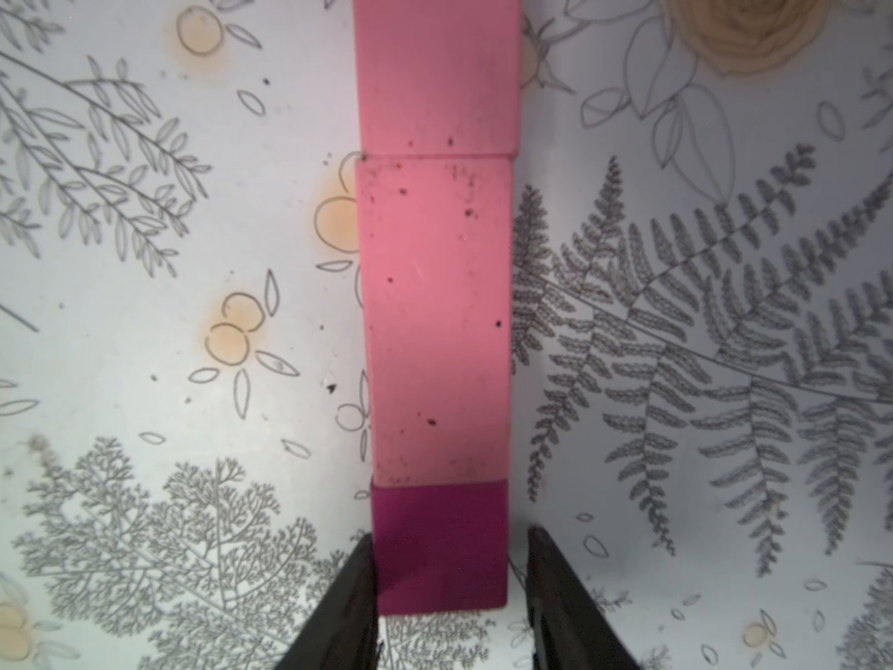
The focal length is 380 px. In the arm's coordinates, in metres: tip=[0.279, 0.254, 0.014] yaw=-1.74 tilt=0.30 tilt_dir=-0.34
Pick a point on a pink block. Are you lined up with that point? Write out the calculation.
Pink block: at (443, 387)
Where the gripper would land: (453, 552)
Gap right in the picture ~ -0.002 m
Gap up in the picture ~ 0.044 m
Picture right, in the arm's axes = (cos(yaw), sin(yaw)) = (cos(-1.74), sin(-1.74)) = (-0.168, -0.986)
Picture up, in the arm's axes = (-sin(yaw), cos(yaw)) = (0.986, -0.168)
Move = gap right * picture right + gap up * picture up = -0.002 * (-0.168, -0.986) + 0.044 * (0.986, -0.168) = (0.044, -0.005) m
Target = tip + move = (0.279, 0.254) + (0.044, -0.005) = (0.323, 0.249) m
Distance to move = sqrt(0.044**2 + (-0.005)**2) = 0.044 m
Lined up (within 0.02 m)? 0.044 >= 0.02, so no
